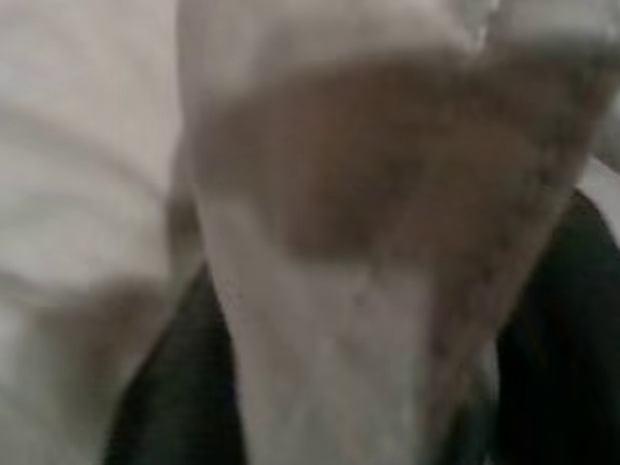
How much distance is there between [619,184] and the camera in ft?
0.353

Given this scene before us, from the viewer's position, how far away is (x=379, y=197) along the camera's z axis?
2.32 inches

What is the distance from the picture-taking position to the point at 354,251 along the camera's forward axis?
6.3cm

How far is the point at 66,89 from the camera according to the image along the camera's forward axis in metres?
0.106

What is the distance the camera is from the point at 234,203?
7.0 centimetres
